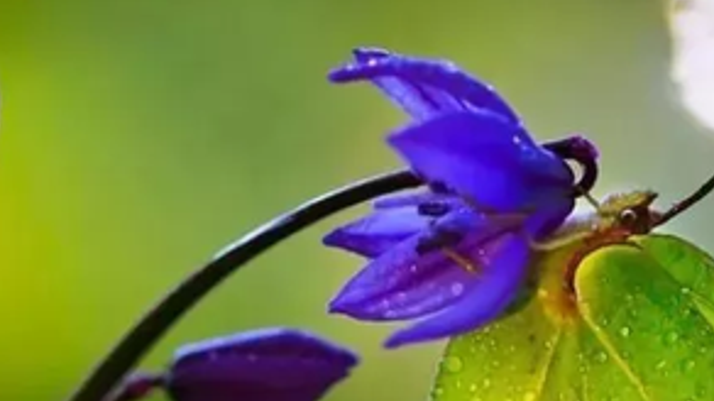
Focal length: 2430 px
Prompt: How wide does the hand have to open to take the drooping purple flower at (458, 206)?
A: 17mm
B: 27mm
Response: A

